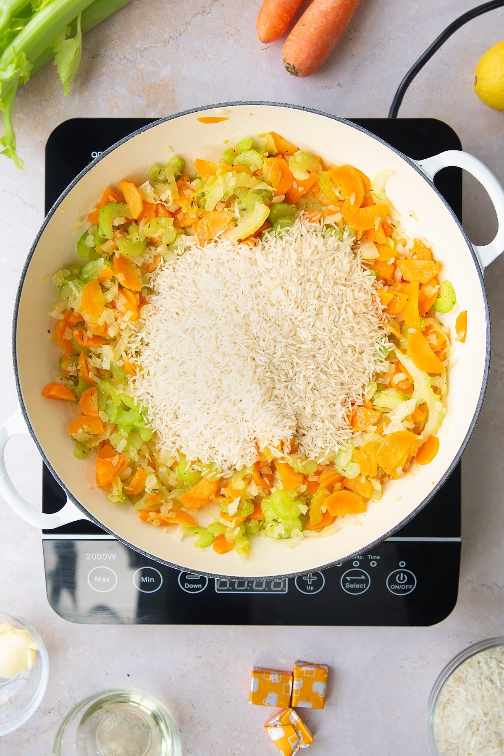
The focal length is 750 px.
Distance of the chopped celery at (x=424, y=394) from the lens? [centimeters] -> around 49.3 cm
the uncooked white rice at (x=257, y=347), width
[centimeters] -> around 16.9 cm
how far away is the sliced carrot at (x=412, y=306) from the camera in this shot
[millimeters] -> around 498 mm
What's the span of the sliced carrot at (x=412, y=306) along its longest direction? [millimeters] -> around 31 mm
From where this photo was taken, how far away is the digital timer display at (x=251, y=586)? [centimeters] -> around 53.3 cm
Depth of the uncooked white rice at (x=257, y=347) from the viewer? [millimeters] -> around 493 mm
